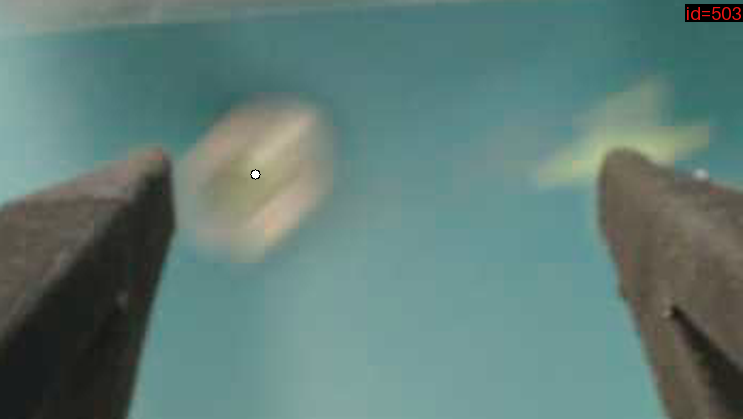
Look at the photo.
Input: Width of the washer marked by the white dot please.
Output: 0.031 m
